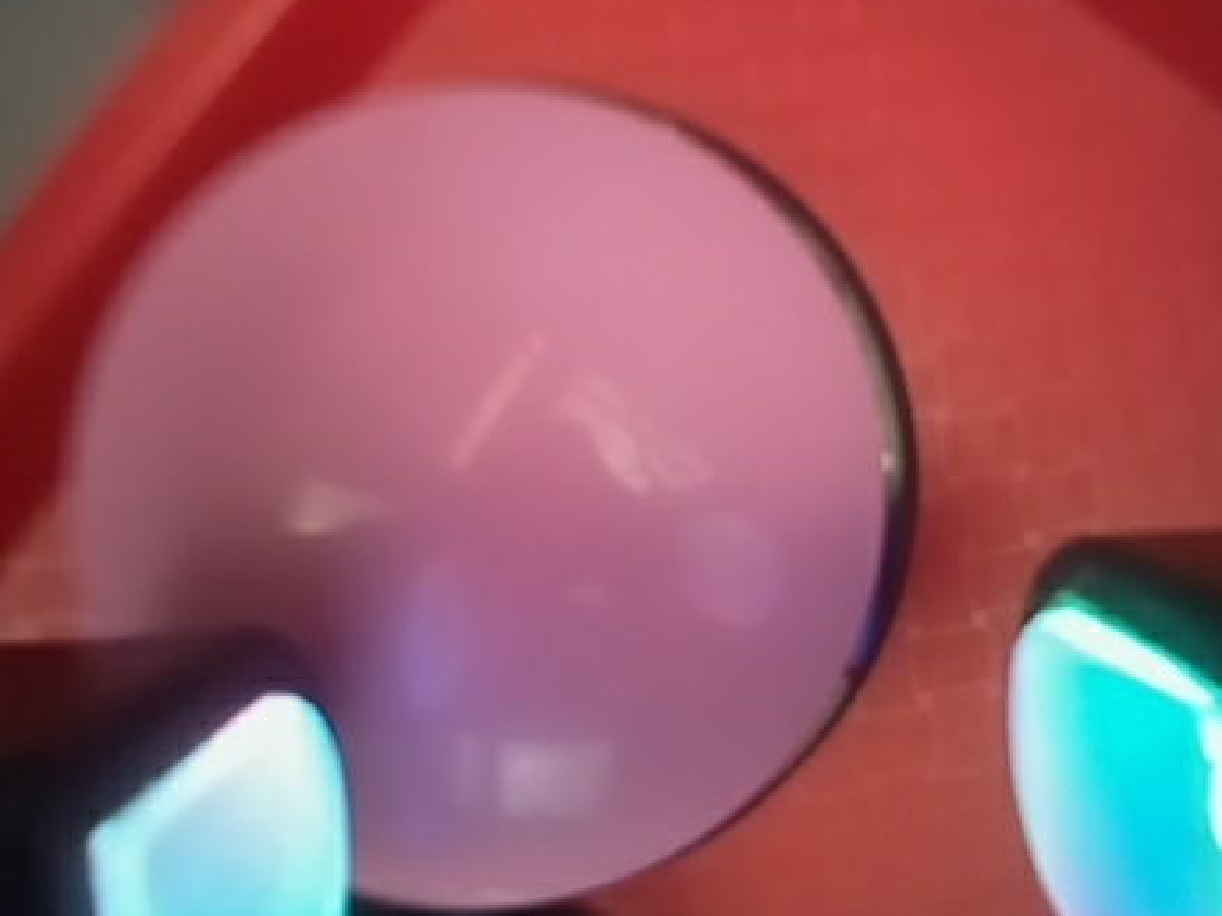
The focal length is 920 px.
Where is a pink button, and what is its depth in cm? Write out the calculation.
Pixel: (485, 483)
Edge pixels: (195, 194), (795, 758)
Apparent span = √((795 - 195)² + (758 - 194)²) = 823 px
True span ≈ 7.3 cm
Depth = focal length × true span / apparent span = 920 × 7.3 / 823 = 8.2 cm
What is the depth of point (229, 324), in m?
0.081
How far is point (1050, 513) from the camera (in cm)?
11.2
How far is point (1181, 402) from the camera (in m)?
0.113
